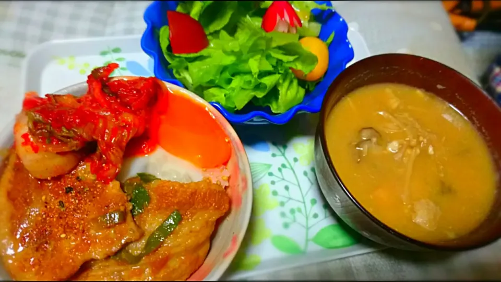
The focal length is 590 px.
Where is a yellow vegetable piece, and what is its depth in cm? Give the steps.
Pixel: (320, 56)
Endpoints: (311, 81), (317, 37)
Span in the image = sqrt((317 - 311)^2 + (81 - 37)^2) = 44 px
True span: about 2.8 cm
Distance from the camera = focal length * true span / span in the image = 590 * 2.8 / 44 = 37.5 cm
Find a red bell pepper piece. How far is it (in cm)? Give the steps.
Pixel: (186, 33)
Endpoints: (167, 11), (199, 51)
Span in the image = sqrt((199 - 167)^2 + (51 - 11)^2) = 51 px
True span: about 3.3 cm
Distance from the camera = focal length * true span / span in the image = 590 * 3.3 / 51 = 38.2 cm
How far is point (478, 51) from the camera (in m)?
0.523
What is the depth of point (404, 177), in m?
0.343
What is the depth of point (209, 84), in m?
0.380
